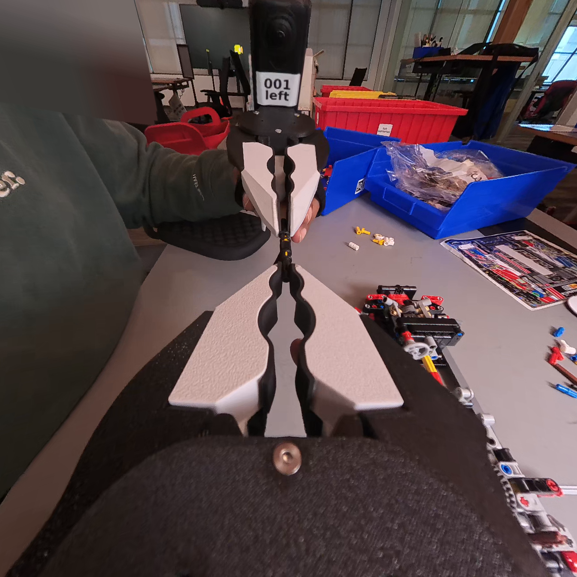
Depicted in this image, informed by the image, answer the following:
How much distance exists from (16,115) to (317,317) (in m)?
0.318

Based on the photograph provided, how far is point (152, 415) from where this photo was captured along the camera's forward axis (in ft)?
0.199

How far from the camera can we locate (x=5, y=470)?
16.0cm

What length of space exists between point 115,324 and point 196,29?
19.856 feet

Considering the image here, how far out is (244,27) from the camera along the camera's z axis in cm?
423.5

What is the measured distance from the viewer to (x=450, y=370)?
0.230 meters

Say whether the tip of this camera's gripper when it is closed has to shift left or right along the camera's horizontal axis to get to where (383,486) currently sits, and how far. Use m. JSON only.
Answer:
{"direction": "right", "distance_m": 0.018}

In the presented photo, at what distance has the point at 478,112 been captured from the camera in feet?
8.258

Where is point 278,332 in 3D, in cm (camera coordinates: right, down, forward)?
(-1.2, 4.9, 26.9)

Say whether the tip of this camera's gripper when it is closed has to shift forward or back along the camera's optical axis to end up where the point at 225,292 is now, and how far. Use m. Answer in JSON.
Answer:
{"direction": "forward", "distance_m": 0.160}

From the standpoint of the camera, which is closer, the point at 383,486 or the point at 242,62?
the point at 383,486

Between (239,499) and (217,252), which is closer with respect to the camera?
(239,499)

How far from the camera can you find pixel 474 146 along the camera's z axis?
562 mm

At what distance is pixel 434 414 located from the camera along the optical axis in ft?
0.201

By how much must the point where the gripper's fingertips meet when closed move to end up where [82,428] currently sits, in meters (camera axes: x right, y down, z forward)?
(-0.164, 0.126, 0.040)

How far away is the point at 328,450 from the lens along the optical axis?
2.00 inches

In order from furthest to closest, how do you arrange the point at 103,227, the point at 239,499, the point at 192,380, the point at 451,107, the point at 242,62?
the point at 242,62 → the point at 451,107 → the point at 103,227 → the point at 192,380 → the point at 239,499

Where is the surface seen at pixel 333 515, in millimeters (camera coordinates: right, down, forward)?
(8, 40, 42)

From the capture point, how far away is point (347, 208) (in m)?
0.519

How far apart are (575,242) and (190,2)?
281.09 inches

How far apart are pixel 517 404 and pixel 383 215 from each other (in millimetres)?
374

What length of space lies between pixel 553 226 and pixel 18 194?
2.595 feet

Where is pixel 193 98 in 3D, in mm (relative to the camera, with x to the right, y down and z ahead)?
(-1741, -3478, 4430)

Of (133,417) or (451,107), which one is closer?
(133,417)

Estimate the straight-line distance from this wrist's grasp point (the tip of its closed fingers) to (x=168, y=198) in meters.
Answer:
0.310

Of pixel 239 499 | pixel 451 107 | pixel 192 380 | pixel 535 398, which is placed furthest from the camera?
pixel 451 107

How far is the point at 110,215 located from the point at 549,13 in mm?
7450
